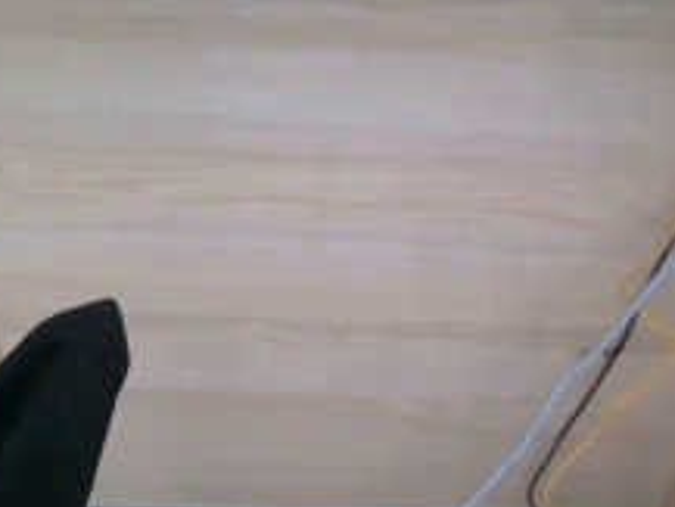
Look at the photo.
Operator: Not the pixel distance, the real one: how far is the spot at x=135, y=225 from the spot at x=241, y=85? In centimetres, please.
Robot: 19.5
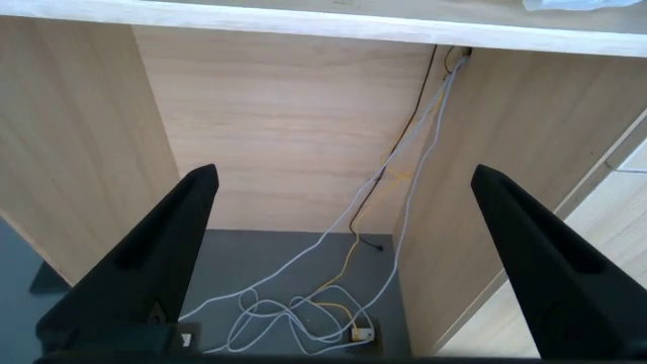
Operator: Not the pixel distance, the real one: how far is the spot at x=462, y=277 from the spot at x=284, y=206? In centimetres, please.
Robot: 67.0
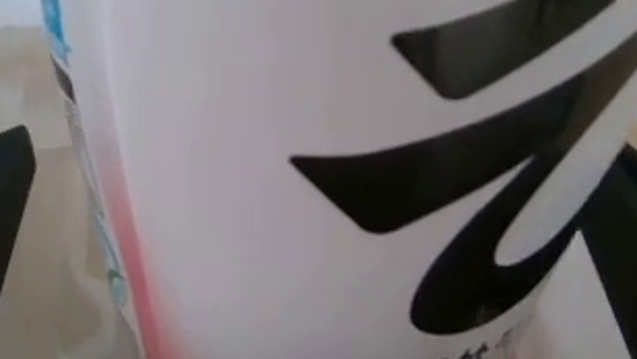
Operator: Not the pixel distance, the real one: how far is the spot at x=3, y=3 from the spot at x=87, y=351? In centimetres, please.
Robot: 10.3
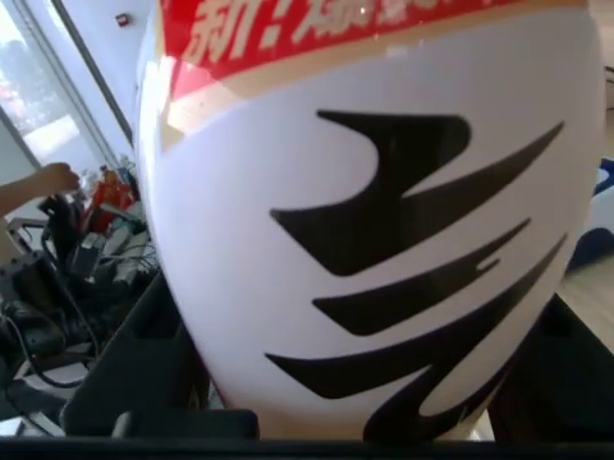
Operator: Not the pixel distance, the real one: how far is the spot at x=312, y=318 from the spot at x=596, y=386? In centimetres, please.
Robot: 5.0
